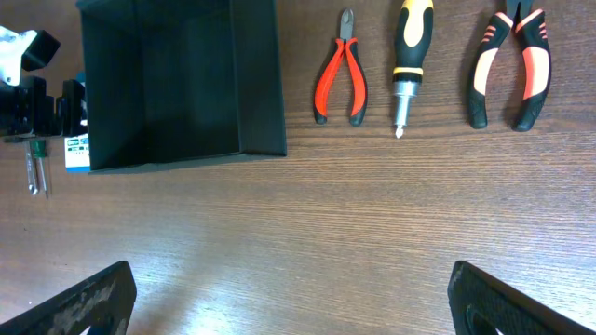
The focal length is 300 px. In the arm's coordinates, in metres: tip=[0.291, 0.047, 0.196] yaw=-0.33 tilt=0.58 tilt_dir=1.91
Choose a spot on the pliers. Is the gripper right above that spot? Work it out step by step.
Pliers: at (531, 28)
Going straight down, the gripper lands at: (377, 206)
Gap right in the image: about 0.116 m
Gap up in the image: about 0.143 m
Image right, in the arm's axes = (cos(yaw), sin(yaw)) = (cos(-0.33), sin(-0.33)) = (0.946, -0.324)
Image up, in the arm's axes = (-sin(yaw), cos(yaw)) = (0.324, 0.946)
Move = gap right * image right + gap up * image up = 0.116 * (0.946, -0.324) + 0.143 * (0.324, 0.946) = (0.156, 0.098) m
New position = tip + move = (0.291, 0.047) + (0.156, 0.098) = (0.447, 0.145) m
Length of the move = sqrt(0.156^2 + 0.098^2) = 0.184 m
Lined up (within 0.02 m)? 0.184 >= 0.02, so no
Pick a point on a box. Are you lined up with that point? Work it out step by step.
Box: at (184, 100)
Going straight down, the gripper lands at: (377, 206)
Gap right in the image: about -0.232 m
Gap up in the image: about 0.119 m
Image right, in the arm's axes = (cos(yaw), sin(yaw)) = (cos(-0.33), sin(-0.33)) = (0.946, -0.324)
Image up, in the arm's axes = (-sin(yaw), cos(yaw)) = (0.324, 0.946)
Move = gap right * image right + gap up * image up = -0.232 * (0.946, -0.324) + 0.119 * (0.324, 0.946) = (-0.181, 0.188) m
New position = tip + move = (0.291, 0.047) + (-0.181, 0.188) = (0.110, 0.235) m
Length of the move = sqrt((-0.181)^2 + 0.188^2) = 0.261 m
Lined up (within 0.02 m)? 0.261 >= 0.02, so no
